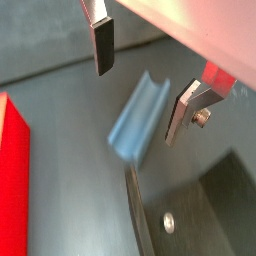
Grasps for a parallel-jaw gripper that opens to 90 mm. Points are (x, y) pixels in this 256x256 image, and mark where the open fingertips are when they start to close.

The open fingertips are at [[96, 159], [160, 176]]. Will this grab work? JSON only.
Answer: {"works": false, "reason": "off_balance"}

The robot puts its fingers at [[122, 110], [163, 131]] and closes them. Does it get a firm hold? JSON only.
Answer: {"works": true}

